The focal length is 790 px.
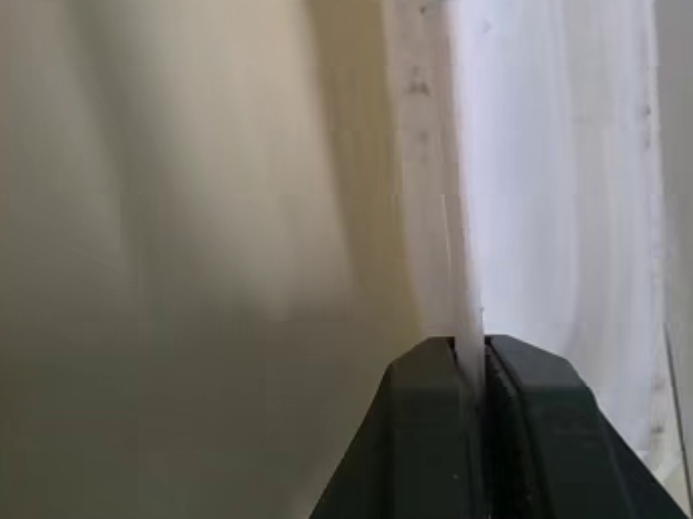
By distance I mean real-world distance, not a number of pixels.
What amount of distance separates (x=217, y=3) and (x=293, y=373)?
4.9 cm

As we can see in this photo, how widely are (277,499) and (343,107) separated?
55 mm

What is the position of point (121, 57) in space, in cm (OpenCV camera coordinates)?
(-2.6, -2.3, 9.3)

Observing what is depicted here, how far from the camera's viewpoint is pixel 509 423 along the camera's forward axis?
0.076 meters

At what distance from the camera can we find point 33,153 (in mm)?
85

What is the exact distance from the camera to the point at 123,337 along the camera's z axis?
0.291ft

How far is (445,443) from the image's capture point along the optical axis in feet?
0.230

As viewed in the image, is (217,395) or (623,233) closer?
(217,395)

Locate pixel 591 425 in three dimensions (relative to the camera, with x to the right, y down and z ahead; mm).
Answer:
(23, 16, 72)

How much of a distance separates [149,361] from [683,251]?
148 millimetres

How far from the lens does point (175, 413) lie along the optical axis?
0.092 meters

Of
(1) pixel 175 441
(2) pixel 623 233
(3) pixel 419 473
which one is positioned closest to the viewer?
(3) pixel 419 473

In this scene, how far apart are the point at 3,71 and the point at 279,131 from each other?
0.117 ft

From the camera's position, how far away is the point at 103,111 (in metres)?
0.091

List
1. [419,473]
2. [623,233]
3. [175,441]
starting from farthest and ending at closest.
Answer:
[623,233]
[175,441]
[419,473]

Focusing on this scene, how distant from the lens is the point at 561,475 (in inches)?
2.60

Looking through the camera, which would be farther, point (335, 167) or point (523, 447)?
point (335, 167)

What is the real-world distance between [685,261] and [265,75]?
13.0 centimetres

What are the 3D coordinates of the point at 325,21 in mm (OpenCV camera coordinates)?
(-3, -35, 115)

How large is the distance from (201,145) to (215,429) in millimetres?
35

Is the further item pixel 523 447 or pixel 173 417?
pixel 173 417

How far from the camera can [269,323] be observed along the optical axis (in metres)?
0.102

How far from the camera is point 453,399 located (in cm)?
7.6
